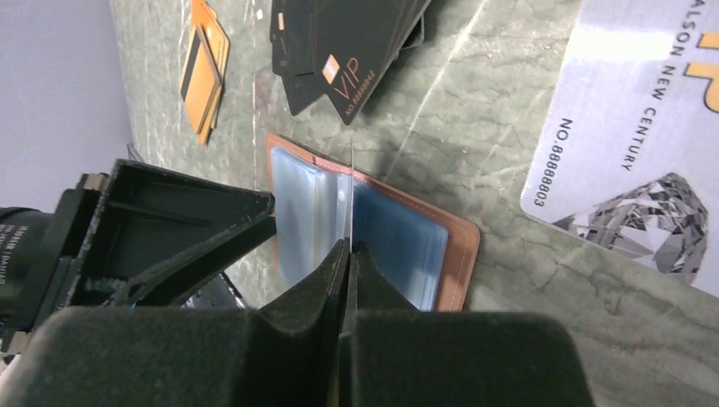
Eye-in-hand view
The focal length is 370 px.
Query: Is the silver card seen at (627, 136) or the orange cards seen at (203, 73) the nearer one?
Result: the silver card
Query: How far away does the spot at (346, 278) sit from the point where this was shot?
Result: 103 millimeters
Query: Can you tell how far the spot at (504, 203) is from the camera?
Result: 126 millimeters
